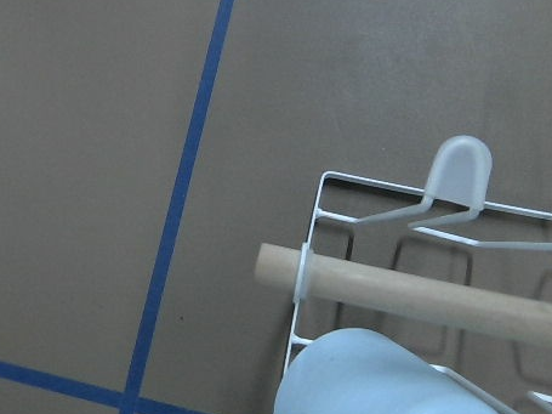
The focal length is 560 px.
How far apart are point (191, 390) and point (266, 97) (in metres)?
0.193

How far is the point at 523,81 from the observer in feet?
1.191

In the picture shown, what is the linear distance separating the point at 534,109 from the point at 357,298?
0.798ft

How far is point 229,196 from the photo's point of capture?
0.366m

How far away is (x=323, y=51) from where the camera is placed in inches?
14.76

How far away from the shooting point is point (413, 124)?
1.194 feet

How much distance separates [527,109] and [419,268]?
12.3 cm

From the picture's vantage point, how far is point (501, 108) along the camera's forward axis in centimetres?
36.2

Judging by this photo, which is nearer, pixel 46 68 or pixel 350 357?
pixel 350 357

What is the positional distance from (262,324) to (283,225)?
0.063 m

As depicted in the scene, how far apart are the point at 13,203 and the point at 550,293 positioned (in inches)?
13.66

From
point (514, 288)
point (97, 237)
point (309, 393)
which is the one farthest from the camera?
point (97, 237)

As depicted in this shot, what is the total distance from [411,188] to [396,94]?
6.4 centimetres

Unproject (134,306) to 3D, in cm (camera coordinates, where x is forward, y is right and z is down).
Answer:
(36.1, -9.1, 6.4)

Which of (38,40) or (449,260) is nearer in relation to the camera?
(449,260)

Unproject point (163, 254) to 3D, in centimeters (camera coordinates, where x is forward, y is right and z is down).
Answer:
(36.4, -7.3, 3.1)

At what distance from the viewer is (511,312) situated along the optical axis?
6.98 inches

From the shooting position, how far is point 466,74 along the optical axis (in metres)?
0.366

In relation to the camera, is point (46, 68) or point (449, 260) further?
point (46, 68)

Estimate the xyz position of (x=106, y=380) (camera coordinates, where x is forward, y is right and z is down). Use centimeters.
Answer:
(35.5, -10.7, 10.9)

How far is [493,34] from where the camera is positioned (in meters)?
0.369

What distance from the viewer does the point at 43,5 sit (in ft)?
1.295

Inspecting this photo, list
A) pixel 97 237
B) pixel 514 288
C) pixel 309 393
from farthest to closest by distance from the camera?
pixel 97 237 → pixel 514 288 → pixel 309 393
